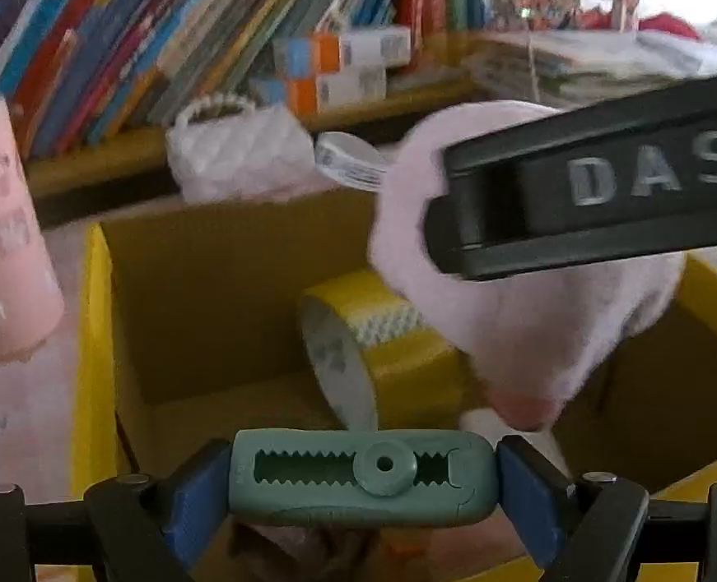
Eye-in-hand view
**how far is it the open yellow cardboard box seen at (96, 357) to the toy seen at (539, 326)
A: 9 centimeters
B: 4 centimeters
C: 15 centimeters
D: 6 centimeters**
C: 15 centimeters

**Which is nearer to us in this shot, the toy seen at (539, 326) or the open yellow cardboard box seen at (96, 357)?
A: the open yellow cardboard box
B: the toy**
B: the toy

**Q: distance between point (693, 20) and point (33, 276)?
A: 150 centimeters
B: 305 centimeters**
A: 150 centimeters

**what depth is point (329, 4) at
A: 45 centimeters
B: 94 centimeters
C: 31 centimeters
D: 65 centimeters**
D: 65 centimeters

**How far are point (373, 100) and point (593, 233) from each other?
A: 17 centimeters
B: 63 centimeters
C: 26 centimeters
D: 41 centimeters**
B: 63 centimeters

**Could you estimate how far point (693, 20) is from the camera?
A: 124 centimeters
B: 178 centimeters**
A: 124 centimeters

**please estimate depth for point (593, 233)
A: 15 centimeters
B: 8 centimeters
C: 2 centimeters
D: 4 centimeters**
B: 8 centimeters

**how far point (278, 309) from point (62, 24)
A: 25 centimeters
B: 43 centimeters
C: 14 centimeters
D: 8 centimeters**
B: 43 centimeters

